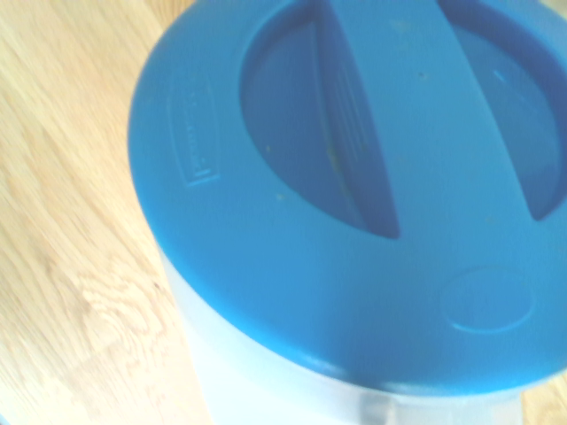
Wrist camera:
Q1. please estimate depth for point 22,119
A1. About 338 mm.

Q2. please estimate depth for point 78,131
A2. About 342 mm.

Q3. please estimate depth for point 54,18
A3. About 336 mm.

Q4. please estimate depth for point 46,247
A4. About 339 mm.

Q5. please estimate depth for point 54,21
A5. About 336 mm.

Q6. please estimate depth for point 84,88
A6. About 341 mm.

